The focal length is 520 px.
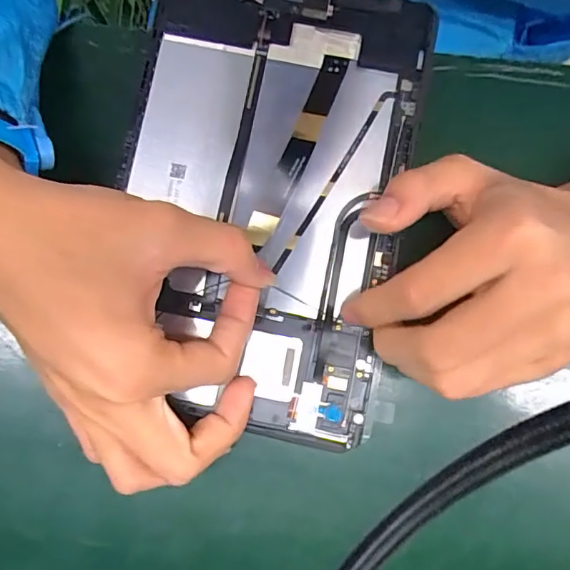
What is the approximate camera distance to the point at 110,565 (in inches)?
10.94

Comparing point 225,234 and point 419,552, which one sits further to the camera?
point 419,552

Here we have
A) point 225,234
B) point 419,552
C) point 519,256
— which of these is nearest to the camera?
point 519,256

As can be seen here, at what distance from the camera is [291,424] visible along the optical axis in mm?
264

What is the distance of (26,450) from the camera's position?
0.285m

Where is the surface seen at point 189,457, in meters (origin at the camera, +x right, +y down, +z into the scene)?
(-0.043, 0.076, 0.230)

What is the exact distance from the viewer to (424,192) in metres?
0.228

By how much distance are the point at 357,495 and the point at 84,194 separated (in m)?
0.209

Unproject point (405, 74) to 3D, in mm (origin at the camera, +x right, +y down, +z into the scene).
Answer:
(65, -115, 282)

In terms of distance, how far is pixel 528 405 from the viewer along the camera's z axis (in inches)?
11.32

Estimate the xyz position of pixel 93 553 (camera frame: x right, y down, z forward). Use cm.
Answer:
(-10.3, 14.3, 27.8)

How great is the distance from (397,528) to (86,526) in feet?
0.785

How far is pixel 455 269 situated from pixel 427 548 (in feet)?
0.525

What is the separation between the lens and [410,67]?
0.922 feet

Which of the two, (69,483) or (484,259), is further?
(69,483)

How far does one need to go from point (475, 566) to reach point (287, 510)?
102mm

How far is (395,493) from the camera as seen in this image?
286 millimetres

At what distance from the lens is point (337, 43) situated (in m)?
0.282

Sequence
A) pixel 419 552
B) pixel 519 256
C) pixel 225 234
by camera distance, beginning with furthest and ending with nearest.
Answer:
1. pixel 419 552
2. pixel 225 234
3. pixel 519 256

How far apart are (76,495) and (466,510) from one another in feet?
0.690

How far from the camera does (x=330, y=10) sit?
0.925ft

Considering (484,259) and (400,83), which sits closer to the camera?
(484,259)

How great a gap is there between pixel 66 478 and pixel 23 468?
25 millimetres
